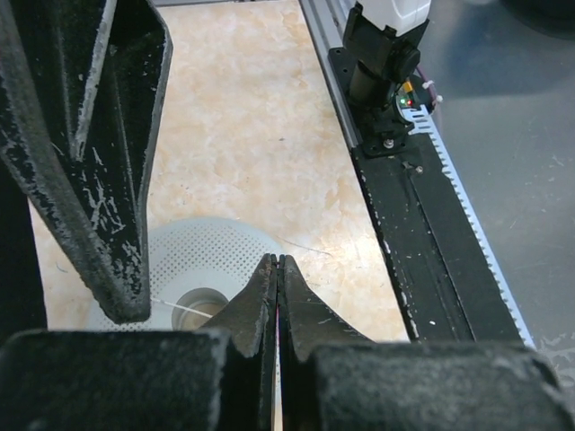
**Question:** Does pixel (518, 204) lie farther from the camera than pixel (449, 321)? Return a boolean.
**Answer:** true

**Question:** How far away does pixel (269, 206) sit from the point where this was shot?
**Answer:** around 18.8 inches

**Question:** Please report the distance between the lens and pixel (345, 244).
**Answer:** around 18.3 inches

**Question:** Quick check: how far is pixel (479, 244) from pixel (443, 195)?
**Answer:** around 2.9 inches

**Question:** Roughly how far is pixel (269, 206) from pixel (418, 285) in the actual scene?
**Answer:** around 7.8 inches

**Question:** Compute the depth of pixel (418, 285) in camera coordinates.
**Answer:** around 17.8 inches

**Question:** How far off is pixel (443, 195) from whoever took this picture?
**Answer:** around 19.7 inches

